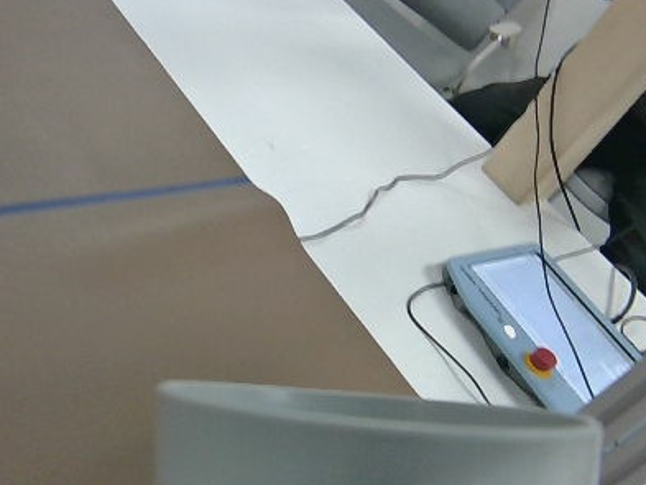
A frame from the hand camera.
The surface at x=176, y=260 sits 0.635 m from the camera.
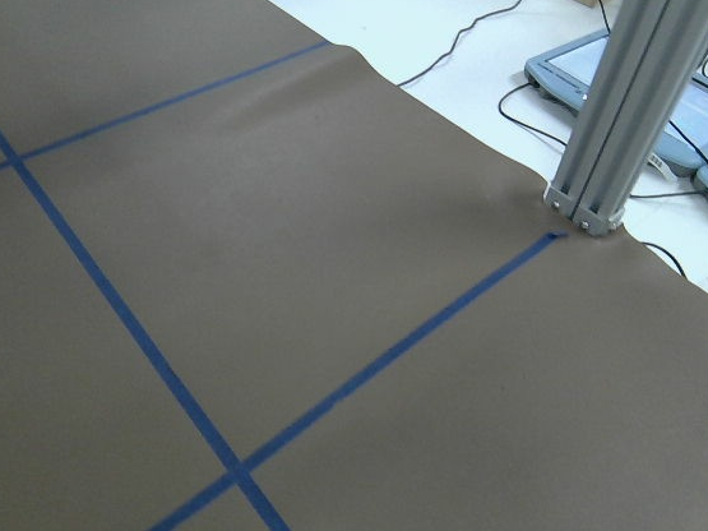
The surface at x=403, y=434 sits 0.412 m from the camera.
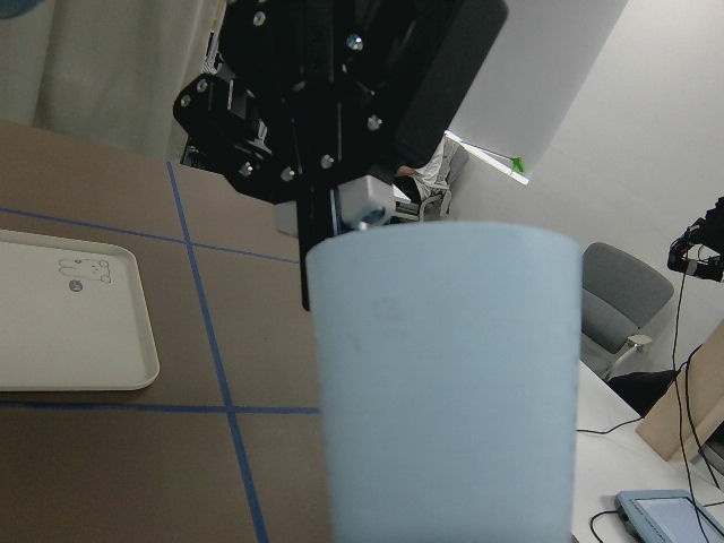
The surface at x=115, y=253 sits 0.788 m from the camera.
